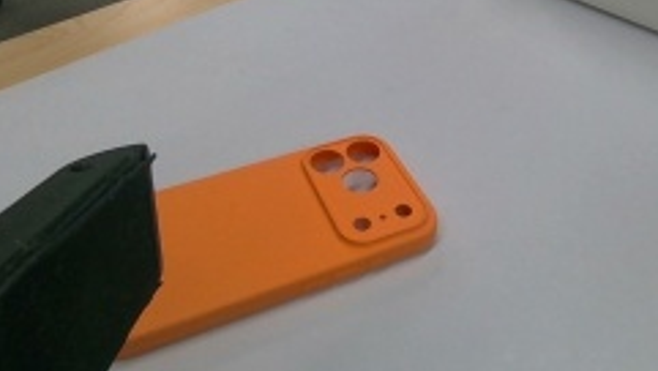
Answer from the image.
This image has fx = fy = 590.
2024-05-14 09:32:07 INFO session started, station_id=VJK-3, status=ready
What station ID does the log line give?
The station ID in the log line is VJK-3.
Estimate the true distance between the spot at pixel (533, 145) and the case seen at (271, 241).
My estimate is 15.3 centimeters.
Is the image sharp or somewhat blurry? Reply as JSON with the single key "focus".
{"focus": "somewhat blurry"}
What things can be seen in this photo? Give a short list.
Orange phone case, dark gripper finger, white tabletop
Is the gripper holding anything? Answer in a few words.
Nothing held, as far as can be seen
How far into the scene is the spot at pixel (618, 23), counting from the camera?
40.4 centimeters, roughly.
